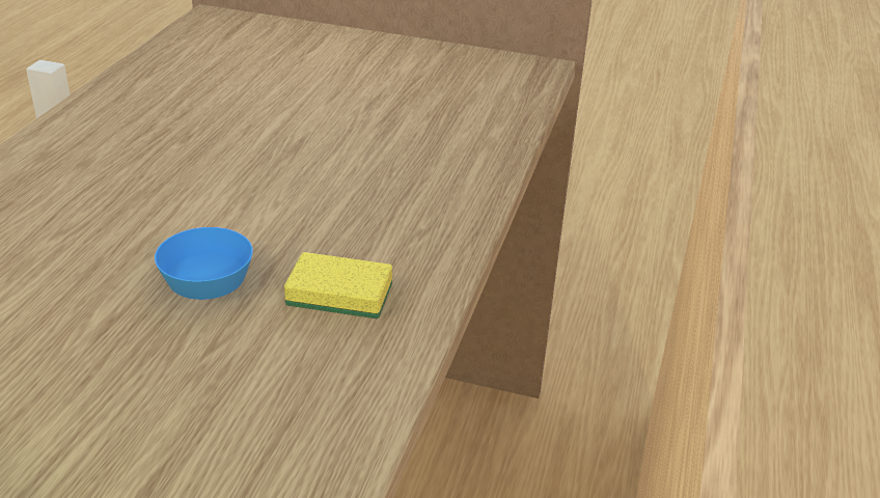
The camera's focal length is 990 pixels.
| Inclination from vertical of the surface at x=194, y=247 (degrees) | 19 |
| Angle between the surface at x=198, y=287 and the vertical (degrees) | 18 |
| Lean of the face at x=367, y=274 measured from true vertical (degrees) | 90 |
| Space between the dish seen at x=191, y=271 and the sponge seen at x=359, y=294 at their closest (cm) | 4.6 |
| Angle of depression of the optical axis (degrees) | 34 |
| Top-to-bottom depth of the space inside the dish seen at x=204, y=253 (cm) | 2.8 |
